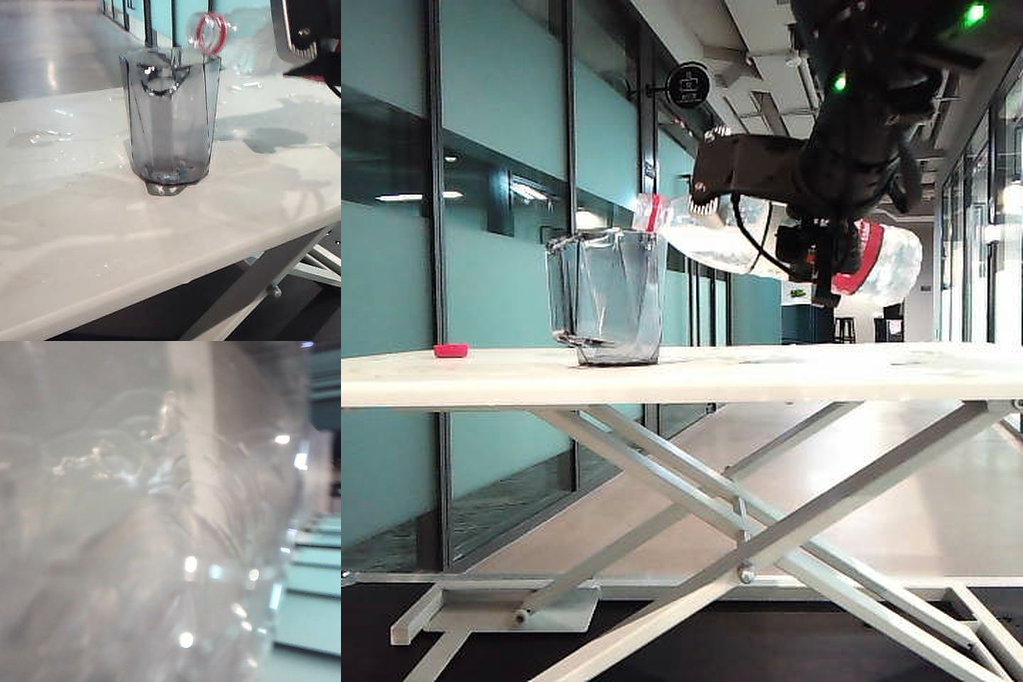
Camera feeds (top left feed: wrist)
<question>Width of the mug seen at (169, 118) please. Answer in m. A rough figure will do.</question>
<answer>Around 0.07m</answer>
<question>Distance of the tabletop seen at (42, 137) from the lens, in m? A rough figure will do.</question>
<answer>Around 0.48m</answer>
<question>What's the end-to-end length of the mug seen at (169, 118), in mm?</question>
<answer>Around 121mm</answer>
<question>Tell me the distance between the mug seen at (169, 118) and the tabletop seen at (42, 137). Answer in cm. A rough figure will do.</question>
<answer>Around 21cm</answer>
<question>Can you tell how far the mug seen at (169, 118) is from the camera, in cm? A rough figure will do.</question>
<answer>Around 33cm</answer>
